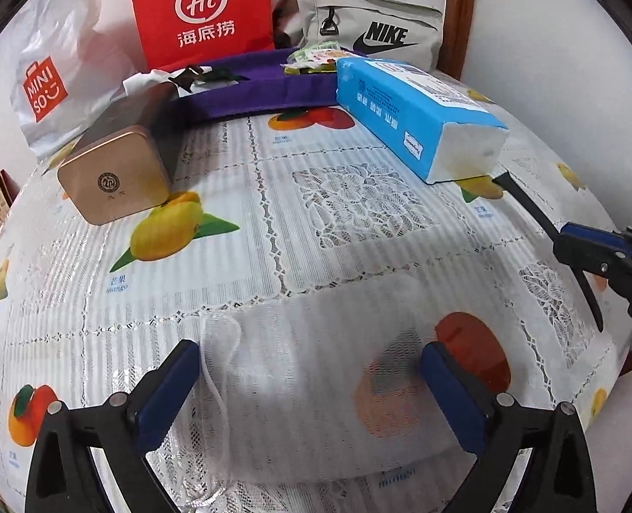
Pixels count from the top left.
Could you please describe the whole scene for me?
A table is covered with a white, lace-patterned cloth printed with fruit, and a thin white mesh item with a string lies on it near the front. Behind that are a dark box with a bronze-coloured end, a blue and white package, a purple tray-like container and several bags. Black gripper jaws with dark blue pads reach in from the bottom, and part of another one shows at the right.
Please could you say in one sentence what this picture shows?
It shows gripper jaws over a table with a fruit-patterned cover, with a thin white mesh item in front and boxes and bags towards the back.
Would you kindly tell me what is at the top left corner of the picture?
It is a white plastic bag with a red MINISO logo.
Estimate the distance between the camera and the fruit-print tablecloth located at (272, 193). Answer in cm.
16.9
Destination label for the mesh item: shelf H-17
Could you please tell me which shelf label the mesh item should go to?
Shelf H-17.
